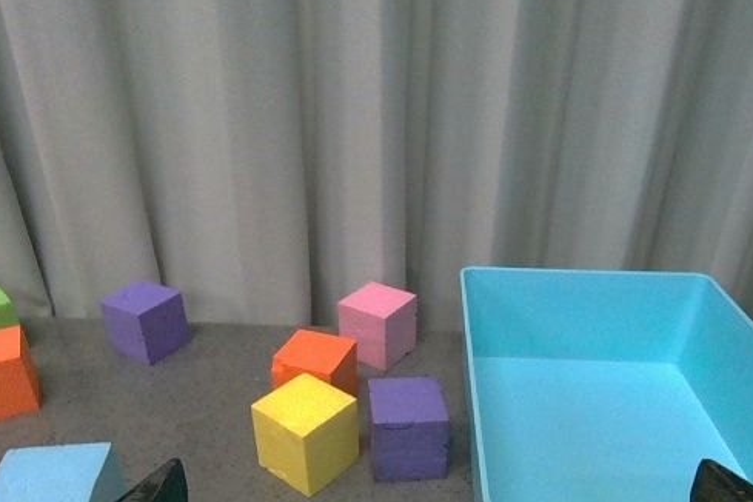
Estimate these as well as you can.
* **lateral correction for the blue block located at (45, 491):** left
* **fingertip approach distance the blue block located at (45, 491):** 17.2 cm
